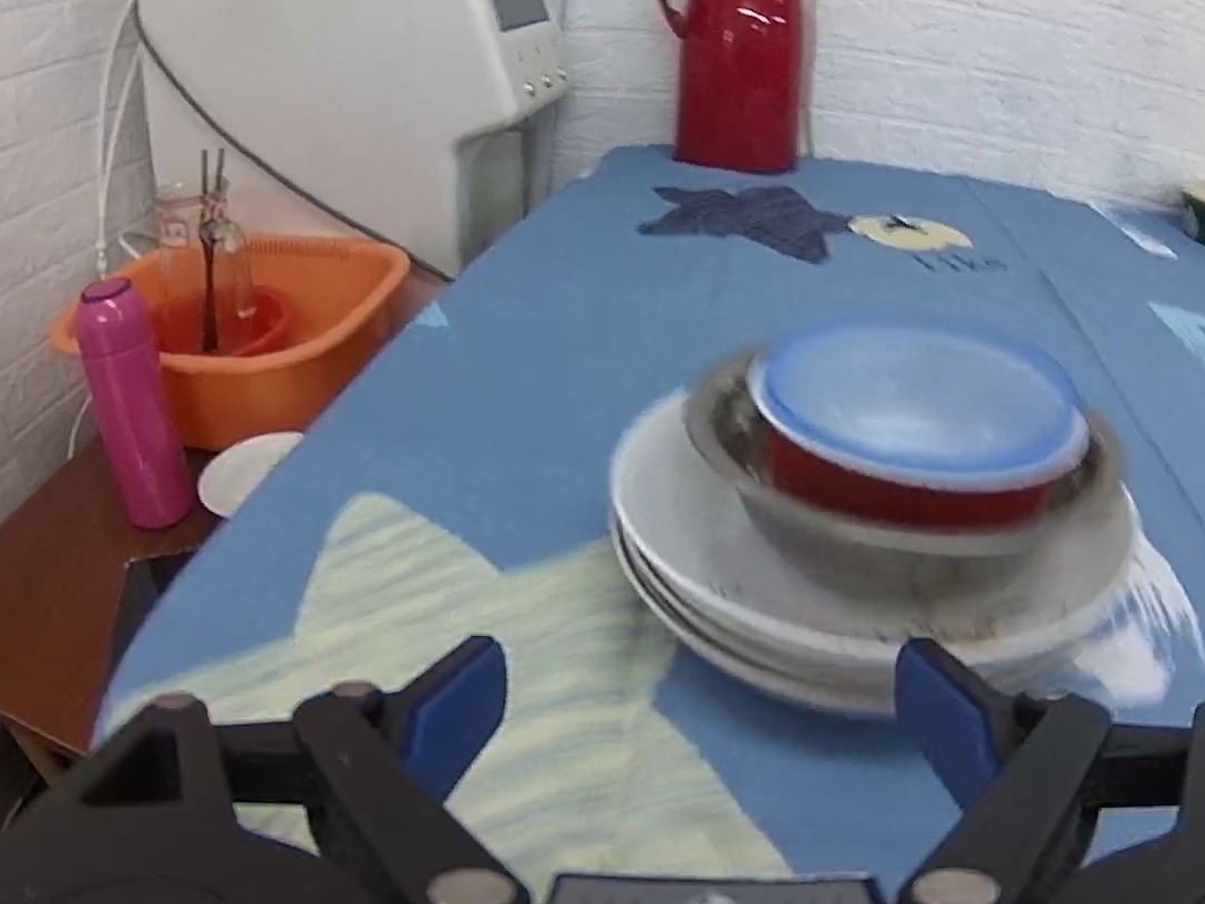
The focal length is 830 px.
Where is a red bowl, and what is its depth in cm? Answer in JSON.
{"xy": [805, 476], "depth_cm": 23.5}
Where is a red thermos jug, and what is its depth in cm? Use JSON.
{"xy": [738, 27], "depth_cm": 76.3}
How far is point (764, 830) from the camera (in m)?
0.21
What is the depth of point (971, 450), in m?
0.23
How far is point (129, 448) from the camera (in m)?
0.52
